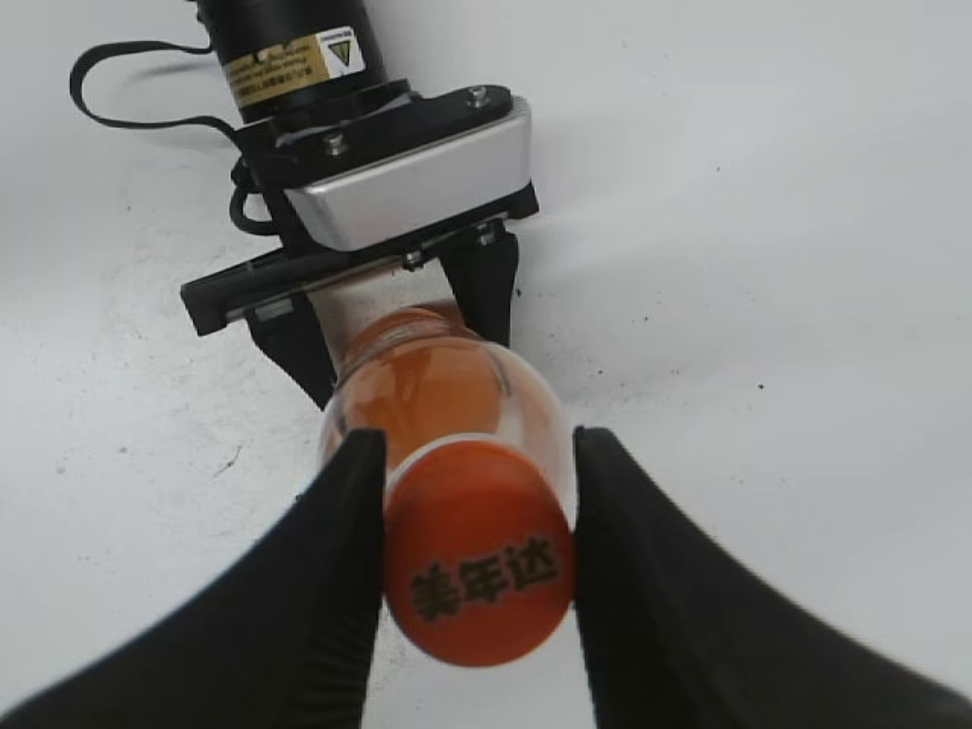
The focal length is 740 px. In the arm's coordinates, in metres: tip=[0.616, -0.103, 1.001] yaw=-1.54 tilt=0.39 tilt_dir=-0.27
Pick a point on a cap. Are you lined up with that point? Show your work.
Cap: pixel (479, 555)
Where the gripper would land: (482, 492)
Offset right in the picture ~ -0.002 m
Offset up in the picture ~ -0.006 m
Picture right, in the arm's axes = (cos(yaw), sin(yaw)) = (cos(-1.54), sin(-1.54)) = (0.031, -1.000)
Picture up, in the arm's axes = (-sin(yaw), cos(yaw)) = (1.000, 0.031)
Move = offset right * picture right + offset up * picture up = -0.002 * (0.031, -1.000) + (-0.006) * (1.000, 0.031) = (-0.006, 0.002) m
New position = tip + move = (0.616, -0.103) + (-0.006, 0.002) = (0.610, -0.101) m
Distance to move = sqrt((-0.006)**2 + 0.002**2) = 0.006 m
Lined up (within 0.02 m)? 0.006 < 0.02, so yes
